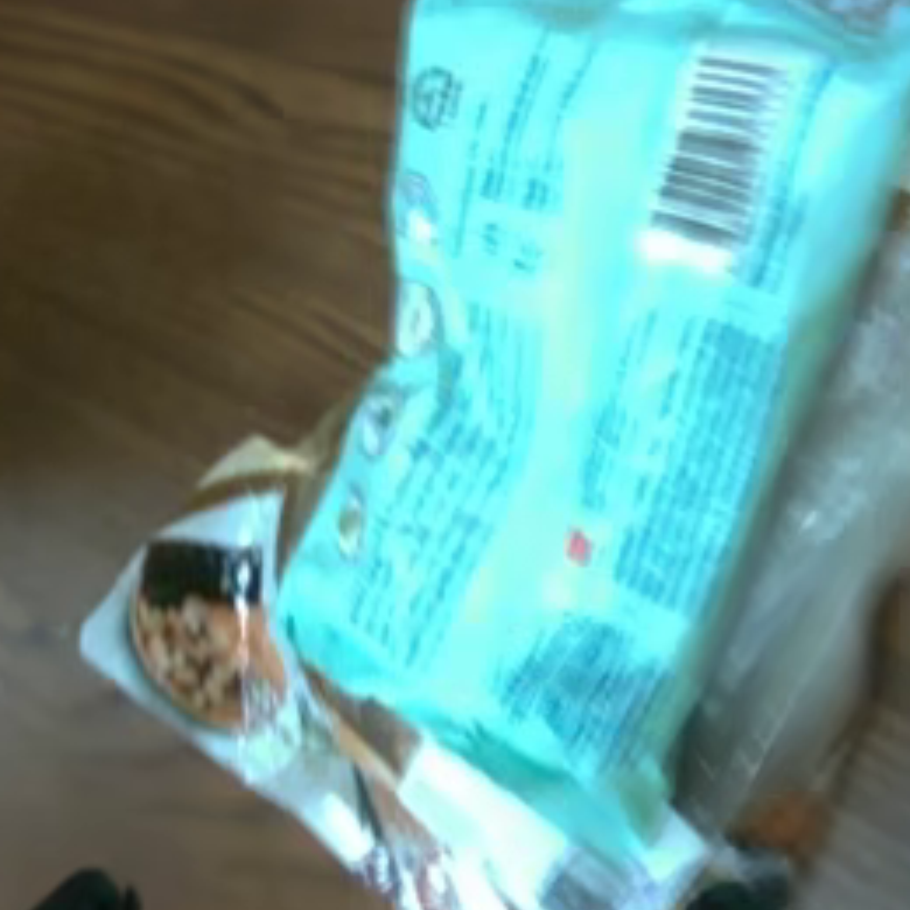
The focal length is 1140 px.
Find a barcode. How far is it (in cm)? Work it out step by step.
Position in the image: (736, 85)
Edge pixels: (695, 242), (742, 59)
Apparent span = sqrt((742 - 695)^2 + (242 - 59)^2) = 189 px
Actual span: about 2.4 cm
Depth = focal length * actual span / apparent span = 1140 * 2.4 / 189 = 14.5 cm
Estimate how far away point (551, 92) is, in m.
0.159
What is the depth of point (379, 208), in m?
0.248
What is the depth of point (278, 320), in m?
0.266
